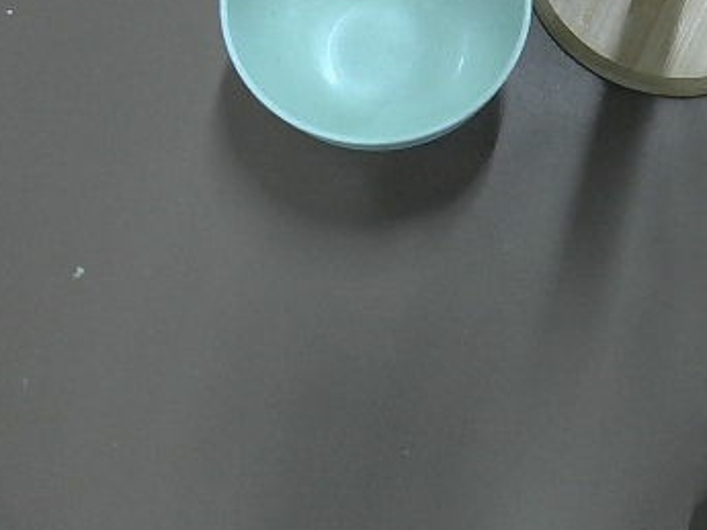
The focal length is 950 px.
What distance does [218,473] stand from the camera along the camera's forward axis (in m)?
0.425

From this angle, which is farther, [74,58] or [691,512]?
[74,58]

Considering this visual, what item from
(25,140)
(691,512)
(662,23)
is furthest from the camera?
(25,140)

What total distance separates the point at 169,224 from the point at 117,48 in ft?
0.307

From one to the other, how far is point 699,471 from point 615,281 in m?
0.089

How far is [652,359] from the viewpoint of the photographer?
41.5 centimetres

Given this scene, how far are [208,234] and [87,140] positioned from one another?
0.075m

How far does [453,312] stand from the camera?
428 millimetres

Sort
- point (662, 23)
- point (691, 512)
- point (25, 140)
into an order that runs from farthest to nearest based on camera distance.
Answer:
point (25, 140), point (662, 23), point (691, 512)

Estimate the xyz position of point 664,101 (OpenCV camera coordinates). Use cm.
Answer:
(14.9, -7.8, 43.7)

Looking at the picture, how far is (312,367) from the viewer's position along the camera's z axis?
1.410 ft

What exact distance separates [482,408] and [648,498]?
8.0 cm

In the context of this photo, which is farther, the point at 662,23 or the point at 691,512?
the point at 662,23

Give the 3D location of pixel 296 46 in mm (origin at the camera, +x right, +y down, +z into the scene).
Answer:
(-27, -101, 436)

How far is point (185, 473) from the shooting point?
42.7 centimetres

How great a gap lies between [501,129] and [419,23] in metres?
0.064

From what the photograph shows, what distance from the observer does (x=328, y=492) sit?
419 millimetres

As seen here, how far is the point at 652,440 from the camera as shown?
0.409m

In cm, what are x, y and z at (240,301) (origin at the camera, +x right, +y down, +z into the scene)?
(-5.0, 1.6, 43.8)

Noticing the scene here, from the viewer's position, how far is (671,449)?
40.8 cm

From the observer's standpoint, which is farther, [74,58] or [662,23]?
[74,58]

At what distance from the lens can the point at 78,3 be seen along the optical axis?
474 mm

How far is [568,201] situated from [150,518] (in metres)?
0.229
